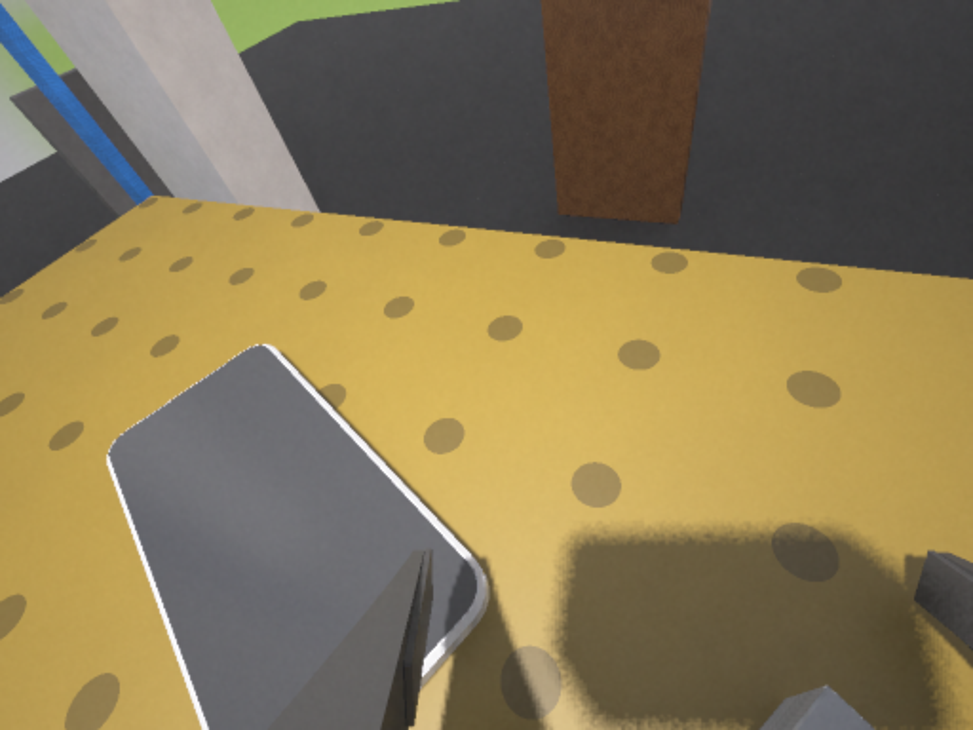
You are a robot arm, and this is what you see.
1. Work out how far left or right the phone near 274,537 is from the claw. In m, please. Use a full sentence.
The side-to-side move that centers the gripper on the phone near 274,537 is 0.106 m to the left.
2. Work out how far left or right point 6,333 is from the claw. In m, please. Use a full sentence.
The side-to-side move that centers the gripper on point 6,333 is 0.319 m to the left.
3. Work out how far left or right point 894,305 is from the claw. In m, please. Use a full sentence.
The side-to-side move that centers the gripper on point 894,305 is 0.101 m to the right.
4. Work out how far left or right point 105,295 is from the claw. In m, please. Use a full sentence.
The side-to-side move that centers the gripper on point 105,295 is 0.267 m to the left.
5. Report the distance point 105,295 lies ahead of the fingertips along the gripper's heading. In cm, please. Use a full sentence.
The forward distance from the fingertips along the gripper's axis to point 105,295 is 18.8 cm.
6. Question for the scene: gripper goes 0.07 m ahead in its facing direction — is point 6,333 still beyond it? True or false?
true
